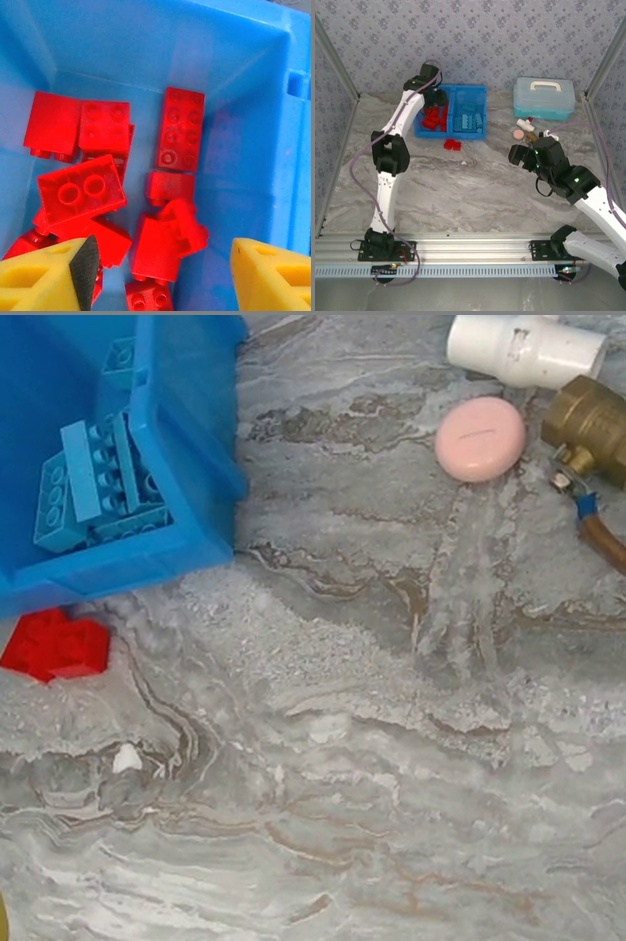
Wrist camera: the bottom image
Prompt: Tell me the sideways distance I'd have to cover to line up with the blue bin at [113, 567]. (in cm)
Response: Left by 11.9 cm.

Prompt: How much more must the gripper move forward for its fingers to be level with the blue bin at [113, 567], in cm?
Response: 29.8 cm.

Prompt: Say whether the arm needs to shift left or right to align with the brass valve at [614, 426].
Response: Right.

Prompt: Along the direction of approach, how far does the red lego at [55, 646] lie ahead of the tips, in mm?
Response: 313 mm.

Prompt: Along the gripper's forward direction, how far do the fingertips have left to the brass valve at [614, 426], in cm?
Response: 25.4 cm.

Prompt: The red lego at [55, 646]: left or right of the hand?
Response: Left.

